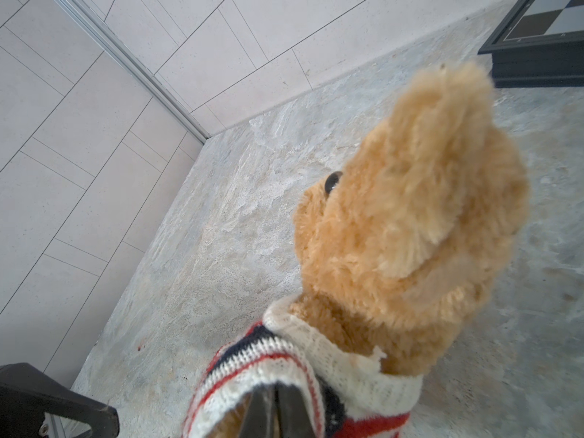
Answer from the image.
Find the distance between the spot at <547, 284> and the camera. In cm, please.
18.0 cm

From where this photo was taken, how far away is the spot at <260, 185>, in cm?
44.3 cm

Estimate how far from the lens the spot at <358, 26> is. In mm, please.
443 mm

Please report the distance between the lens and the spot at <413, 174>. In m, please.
0.068 m

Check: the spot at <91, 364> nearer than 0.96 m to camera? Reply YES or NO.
YES

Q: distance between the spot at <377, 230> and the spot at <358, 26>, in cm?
48.2 cm

